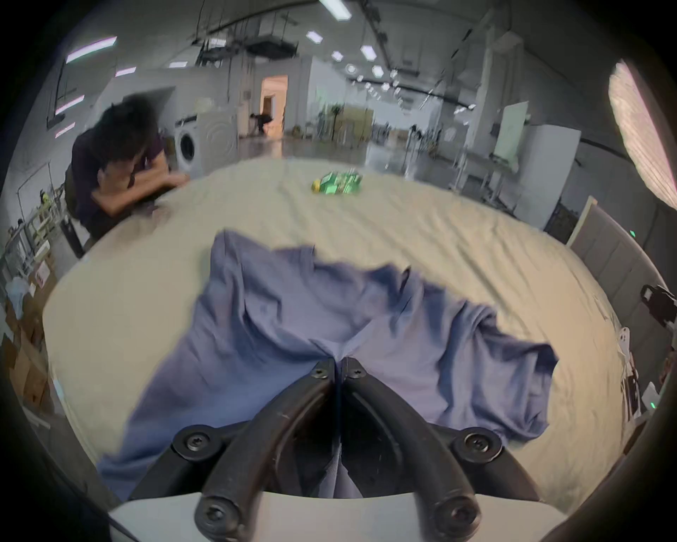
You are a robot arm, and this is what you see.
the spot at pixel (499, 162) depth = 2182 millimeters.
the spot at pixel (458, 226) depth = 490 millimeters.
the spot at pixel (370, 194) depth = 570 millimeters.
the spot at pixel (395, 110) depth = 4874 millimeters.
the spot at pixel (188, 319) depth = 198 millimeters.
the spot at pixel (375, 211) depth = 471 millimeters.
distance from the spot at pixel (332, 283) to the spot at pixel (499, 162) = 3641 millimeters.
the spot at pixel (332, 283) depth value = 259 millimeters.
